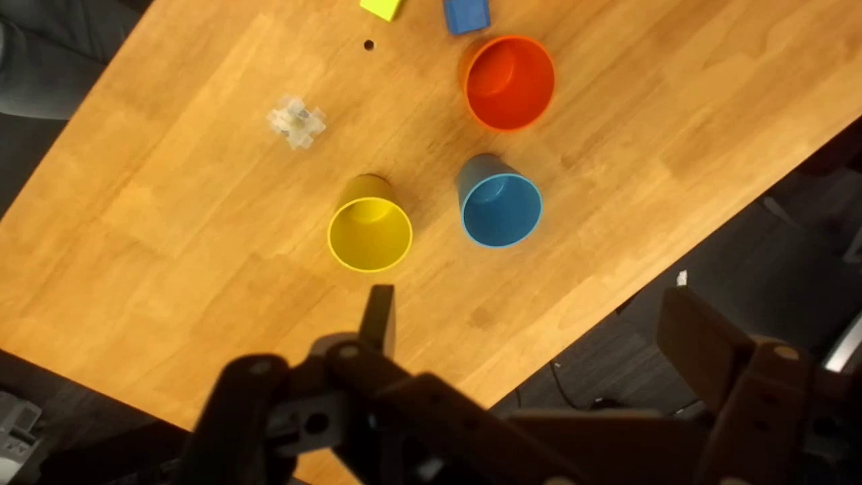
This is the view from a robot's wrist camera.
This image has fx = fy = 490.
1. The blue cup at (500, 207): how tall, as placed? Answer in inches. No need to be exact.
The blue cup at (500, 207) stands 3 in high.
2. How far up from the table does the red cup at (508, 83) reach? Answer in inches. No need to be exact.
As it sits, the red cup at (508, 83) is 3 in tall.
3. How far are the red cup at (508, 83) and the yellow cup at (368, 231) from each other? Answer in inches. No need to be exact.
Straight-line distance, the red cup at (508, 83) to the yellow cup at (368, 231): 8 in.
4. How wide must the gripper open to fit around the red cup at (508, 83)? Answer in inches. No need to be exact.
Measured across, the red cup at (508, 83) comes to 3 in.
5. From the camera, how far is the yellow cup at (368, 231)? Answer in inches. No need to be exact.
Along the camera's viewing axis, the yellow cup at (368, 231) is 21 in out.
